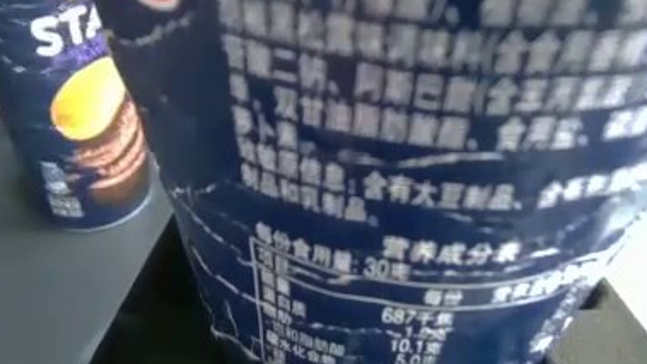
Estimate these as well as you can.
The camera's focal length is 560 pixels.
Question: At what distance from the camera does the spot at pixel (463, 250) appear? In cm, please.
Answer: It's roughly 4.6 centimeters from the lens.

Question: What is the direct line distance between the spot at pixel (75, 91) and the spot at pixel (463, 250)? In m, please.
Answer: Around 0.205 meters, point to point.

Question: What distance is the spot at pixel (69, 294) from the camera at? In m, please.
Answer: The spot at pixel (69, 294) sits about 0.254 meters away.

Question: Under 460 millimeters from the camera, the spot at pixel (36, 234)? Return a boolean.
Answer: True

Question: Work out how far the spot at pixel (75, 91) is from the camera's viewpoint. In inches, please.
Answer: Estimated at 8.5 inches.

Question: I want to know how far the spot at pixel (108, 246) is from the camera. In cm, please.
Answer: Depth: 27.4 centimeters.

